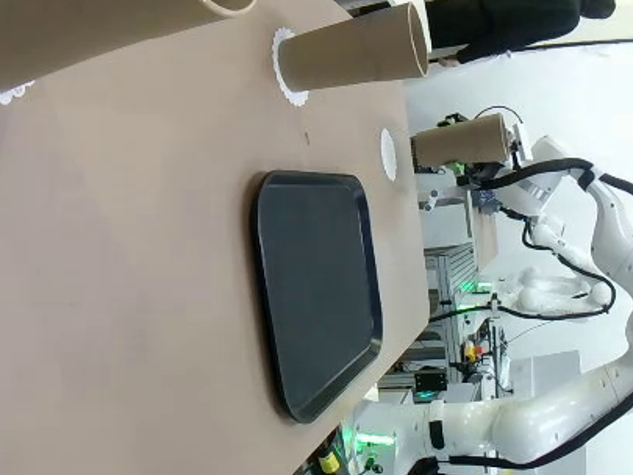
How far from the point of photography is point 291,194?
61.9 centimetres

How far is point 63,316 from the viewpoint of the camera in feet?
1.028

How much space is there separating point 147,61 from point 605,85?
2.743 m

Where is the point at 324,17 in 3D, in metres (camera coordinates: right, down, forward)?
(0.005, -0.315, 0.774)

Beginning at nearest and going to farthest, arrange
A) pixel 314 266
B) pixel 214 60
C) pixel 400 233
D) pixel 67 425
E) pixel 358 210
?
1. pixel 67 425
2. pixel 214 60
3. pixel 314 266
4. pixel 358 210
5. pixel 400 233

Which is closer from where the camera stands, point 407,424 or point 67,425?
point 67,425

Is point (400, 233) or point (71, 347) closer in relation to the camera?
point (71, 347)

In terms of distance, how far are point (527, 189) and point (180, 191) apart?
2.763 feet

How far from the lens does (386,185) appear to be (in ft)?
3.213

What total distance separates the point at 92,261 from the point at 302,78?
14.92 inches

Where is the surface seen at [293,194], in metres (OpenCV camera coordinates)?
(-0.026, -0.048, 0.624)

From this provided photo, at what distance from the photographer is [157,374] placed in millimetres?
384

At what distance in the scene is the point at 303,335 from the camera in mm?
609

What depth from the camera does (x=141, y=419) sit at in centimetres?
36.0

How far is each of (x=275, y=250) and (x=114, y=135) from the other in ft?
0.782

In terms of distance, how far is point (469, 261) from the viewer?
2708 millimetres

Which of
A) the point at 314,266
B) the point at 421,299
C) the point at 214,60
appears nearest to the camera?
the point at 214,60

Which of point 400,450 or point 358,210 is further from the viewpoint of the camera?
point 400,450

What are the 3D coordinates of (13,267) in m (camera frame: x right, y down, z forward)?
(-0.168, 0.013, 0.283)

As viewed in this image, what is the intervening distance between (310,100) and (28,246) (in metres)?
0.468

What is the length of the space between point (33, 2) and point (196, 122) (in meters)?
0.260

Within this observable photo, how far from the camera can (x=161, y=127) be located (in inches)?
16.69

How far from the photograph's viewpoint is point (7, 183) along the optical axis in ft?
0.932
